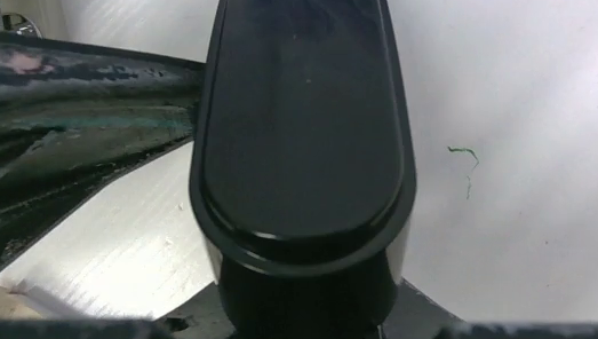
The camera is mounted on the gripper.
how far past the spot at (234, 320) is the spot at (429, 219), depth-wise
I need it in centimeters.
9.4 centimetres
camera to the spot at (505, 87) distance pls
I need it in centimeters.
16.0 centimetres
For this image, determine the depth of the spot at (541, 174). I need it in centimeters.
15.7 centimetres
